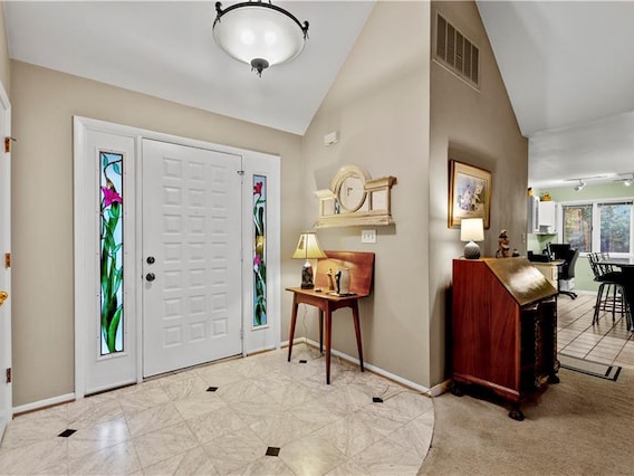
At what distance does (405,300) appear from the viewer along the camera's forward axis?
2859mm

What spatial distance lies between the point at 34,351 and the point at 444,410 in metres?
3.06

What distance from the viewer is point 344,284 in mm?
3100

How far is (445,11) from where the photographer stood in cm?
287

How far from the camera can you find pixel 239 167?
344 centimetres

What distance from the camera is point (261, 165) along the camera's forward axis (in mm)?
3630

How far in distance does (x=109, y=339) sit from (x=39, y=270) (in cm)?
76

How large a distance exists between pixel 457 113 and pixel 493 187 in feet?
3.36

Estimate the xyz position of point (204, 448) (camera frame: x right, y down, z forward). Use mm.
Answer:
(-681, 1268, 1964)

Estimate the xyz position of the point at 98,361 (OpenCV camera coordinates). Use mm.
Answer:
(-1790, 1008, 2622)

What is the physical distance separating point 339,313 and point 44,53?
3325 mm

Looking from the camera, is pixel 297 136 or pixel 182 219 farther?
pixel 297 136

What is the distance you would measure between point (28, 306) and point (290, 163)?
2759 mm

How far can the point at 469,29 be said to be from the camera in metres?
3.17

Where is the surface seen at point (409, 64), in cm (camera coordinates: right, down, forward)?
(77, -147, 284)

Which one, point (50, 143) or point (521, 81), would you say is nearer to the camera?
point (50, 143)

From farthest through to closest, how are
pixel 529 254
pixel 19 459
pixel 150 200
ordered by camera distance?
pixel 529 254
pixel 150 200
pixel 19 459

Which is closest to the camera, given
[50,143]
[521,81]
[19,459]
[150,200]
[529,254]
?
[19,459]

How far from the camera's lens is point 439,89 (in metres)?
2.80

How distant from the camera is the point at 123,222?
2.74 meters

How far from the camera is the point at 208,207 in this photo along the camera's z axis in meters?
3.22

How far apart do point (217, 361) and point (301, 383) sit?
0.98 metres

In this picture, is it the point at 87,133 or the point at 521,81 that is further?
the point at 521,81
